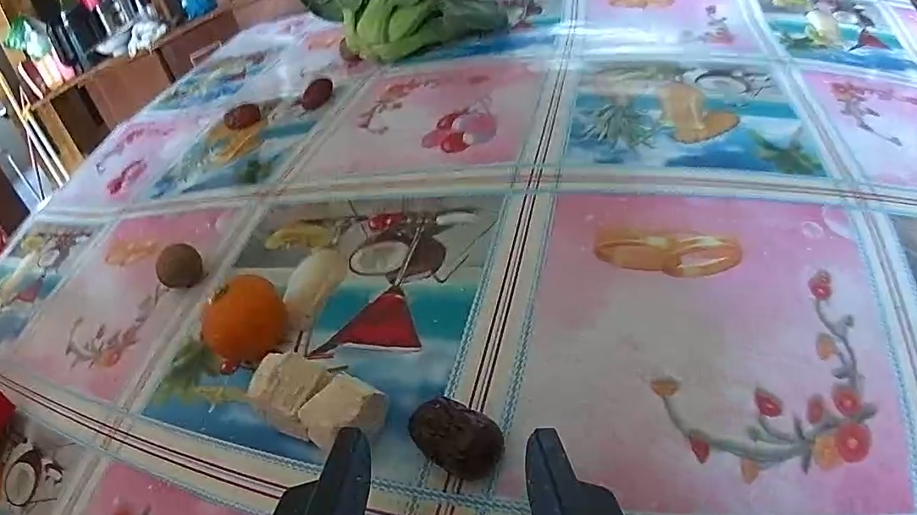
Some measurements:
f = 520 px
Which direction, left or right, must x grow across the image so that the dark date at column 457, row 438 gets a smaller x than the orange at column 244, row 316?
Left
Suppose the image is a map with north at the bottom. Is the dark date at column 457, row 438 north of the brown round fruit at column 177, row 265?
Yes
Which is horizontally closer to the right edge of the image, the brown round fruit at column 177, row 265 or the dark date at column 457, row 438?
The dark date
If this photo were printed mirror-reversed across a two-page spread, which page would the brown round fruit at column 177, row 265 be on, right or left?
Right
